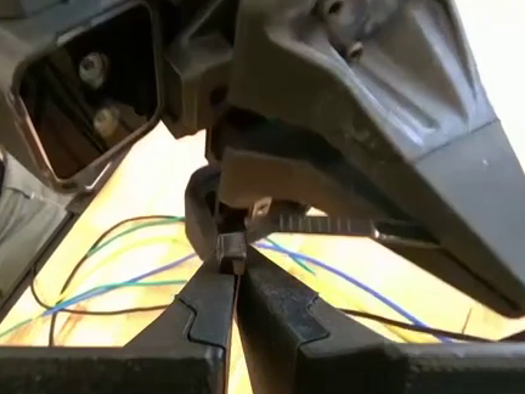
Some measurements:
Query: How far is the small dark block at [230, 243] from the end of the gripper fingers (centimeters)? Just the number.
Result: 1.1
